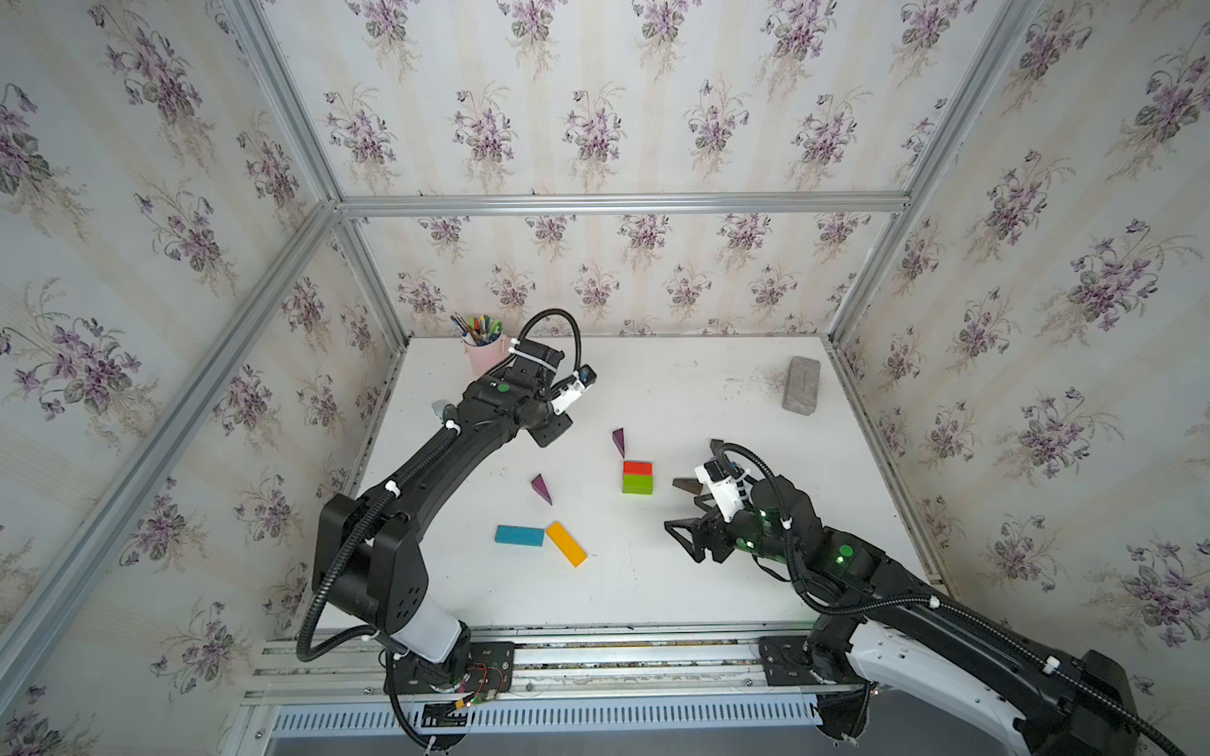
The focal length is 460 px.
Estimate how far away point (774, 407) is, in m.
1.091
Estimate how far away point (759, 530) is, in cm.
64.0
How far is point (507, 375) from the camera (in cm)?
65.4
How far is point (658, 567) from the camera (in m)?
0.845
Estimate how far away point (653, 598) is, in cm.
81.6
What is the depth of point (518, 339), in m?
0.667
